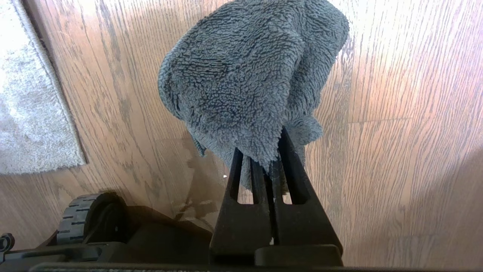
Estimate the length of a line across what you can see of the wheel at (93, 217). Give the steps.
Real span ≈ 13.3 cm
Opposite edges: (61, 219), (126, 216)
Span in the image = √((126 − 61)² + (219 − 216)²) = 65 px
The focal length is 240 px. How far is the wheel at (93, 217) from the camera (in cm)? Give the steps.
Distance = focal length × real span / span in the image = 240 × 13.3 / 65 = 49.1 cm
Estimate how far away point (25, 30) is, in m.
0.389
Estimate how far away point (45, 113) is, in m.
0.443
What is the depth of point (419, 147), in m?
0.490
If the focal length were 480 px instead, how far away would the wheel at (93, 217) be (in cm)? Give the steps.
Distance = focal length × real span / span in the image = 480 × 13.3 / 65 = 98.2 cm
